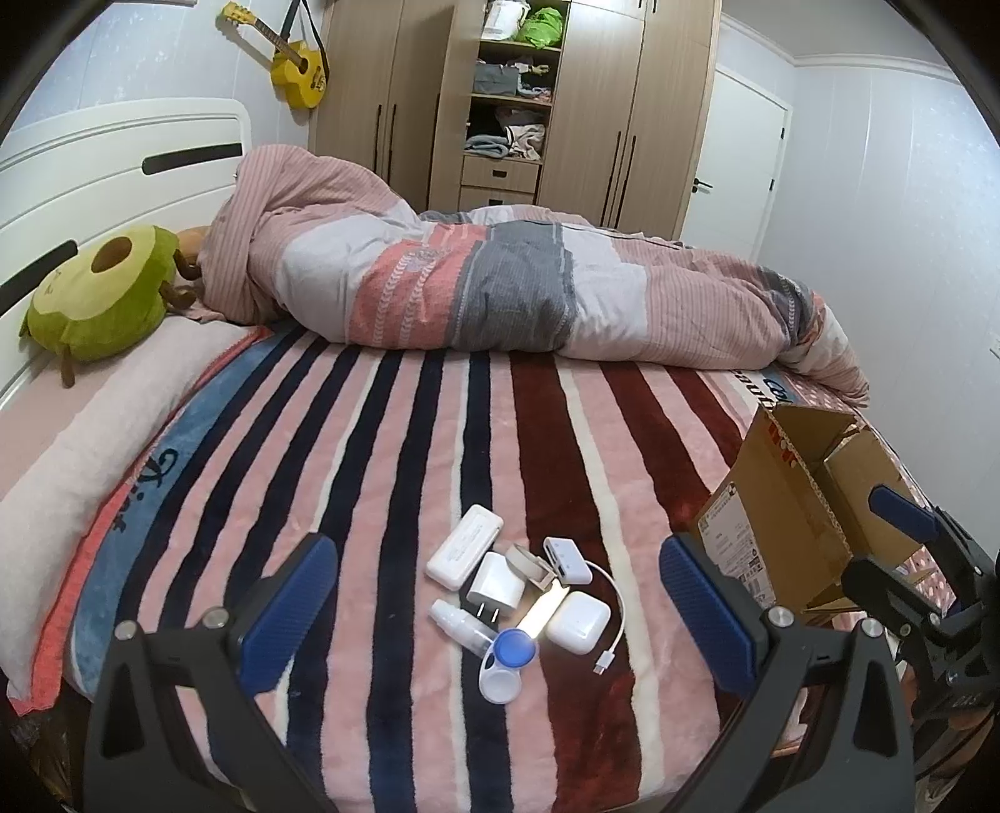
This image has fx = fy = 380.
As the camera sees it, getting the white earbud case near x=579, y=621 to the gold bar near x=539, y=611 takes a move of 1.3 in left, 0.3 in up and 0.3 in forward.
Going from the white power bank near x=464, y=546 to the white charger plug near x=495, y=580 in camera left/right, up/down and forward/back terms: 1.1 in right, 0.8 in down and 1.1 in back.
